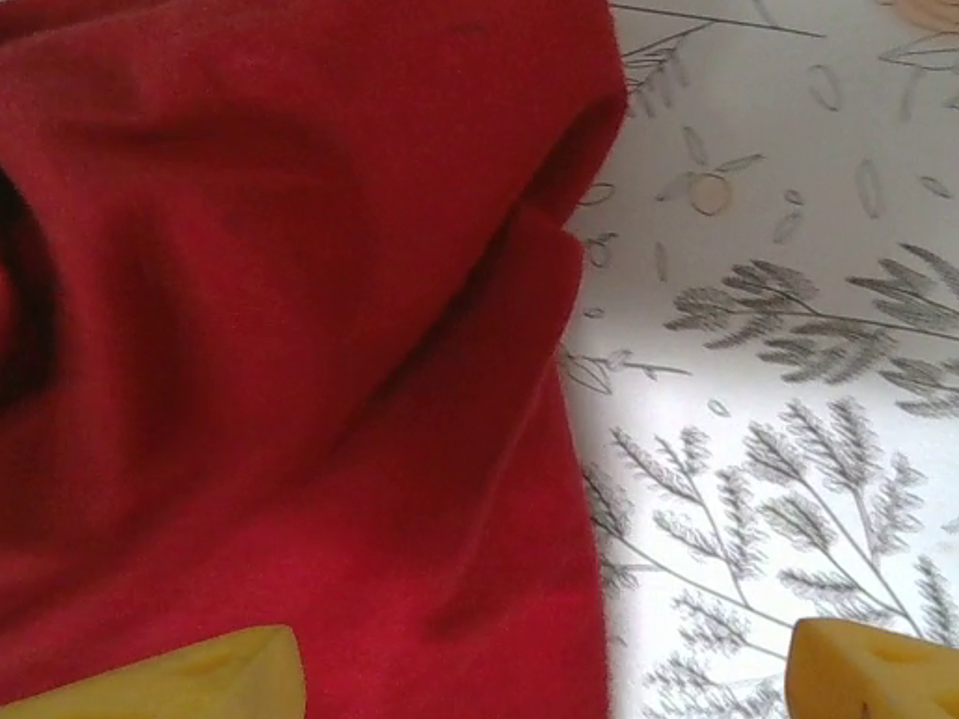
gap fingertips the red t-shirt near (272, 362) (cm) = 9
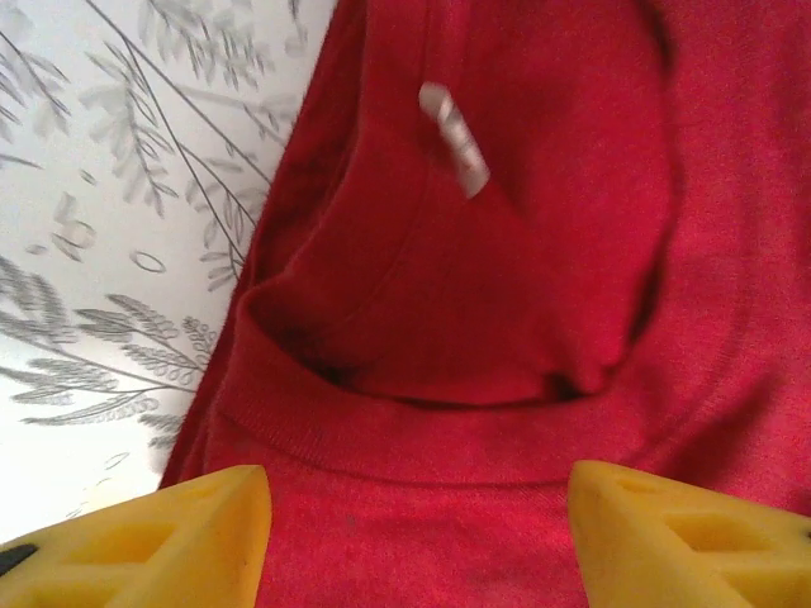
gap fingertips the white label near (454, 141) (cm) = 7
